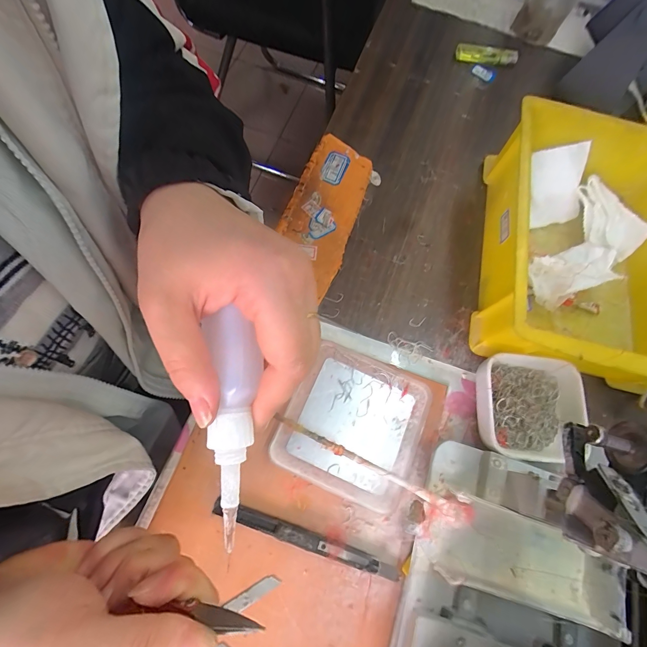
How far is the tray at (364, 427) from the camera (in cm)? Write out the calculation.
Edges: (284, 410), (413, 470)
Real span parallel to the image plane ≈ 11.6 cm
Span in pixels = √((413 − 284)² + (470 − 410)²) = 142 px
Focal length ≈ 320 px
Distance = focal length × real span ÷ span in pixels = 320 × 11.6 ÷ 142 = 26.1 cm
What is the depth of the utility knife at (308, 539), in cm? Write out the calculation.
Edges: (237, 514), (399, 575)
Real span parallel to the image plane ≈ 12.6 cm
Span in pixels = √((399 − 237)² + (575 − 514)²) = 173 px
Distance = focal length × real span ÷ span in pixels = 320 × 12.6 ÷ 173 = 23.3 cm
